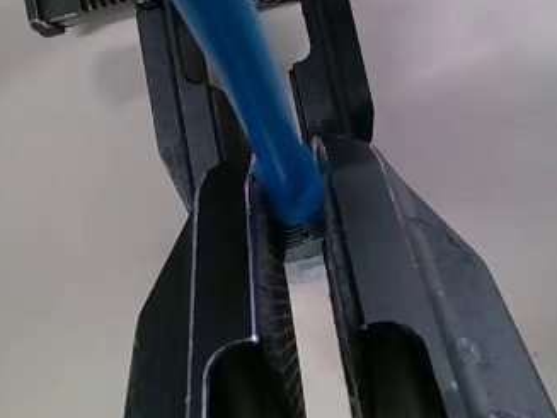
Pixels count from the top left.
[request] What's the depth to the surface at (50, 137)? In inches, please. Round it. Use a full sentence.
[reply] The distance from the camera to the surface at (50, 137) is 7 inches.
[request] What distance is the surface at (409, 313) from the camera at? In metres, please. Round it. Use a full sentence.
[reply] From the lens, the surface at (409, 313) is about 0.07 metres away.
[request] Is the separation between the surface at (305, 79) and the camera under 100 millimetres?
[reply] no
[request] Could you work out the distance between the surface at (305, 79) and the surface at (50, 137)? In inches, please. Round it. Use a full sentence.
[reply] A straight line from the surface at (305, 79) to the surface at (50, 137) would be 3 inches long.
